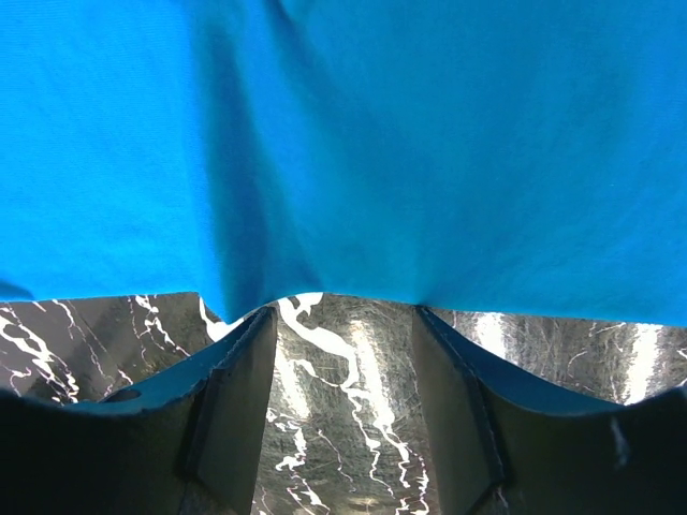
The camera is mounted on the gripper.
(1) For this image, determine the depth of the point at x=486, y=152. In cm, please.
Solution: 11.2
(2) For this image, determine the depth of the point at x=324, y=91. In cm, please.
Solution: 11.0
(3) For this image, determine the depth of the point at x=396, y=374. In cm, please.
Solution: 17.4
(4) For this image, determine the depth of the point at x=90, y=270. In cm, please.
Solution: 17.2
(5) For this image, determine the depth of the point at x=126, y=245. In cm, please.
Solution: 16.0
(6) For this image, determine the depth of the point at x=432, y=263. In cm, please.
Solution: 13.4
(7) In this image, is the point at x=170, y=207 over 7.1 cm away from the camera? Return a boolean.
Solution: true
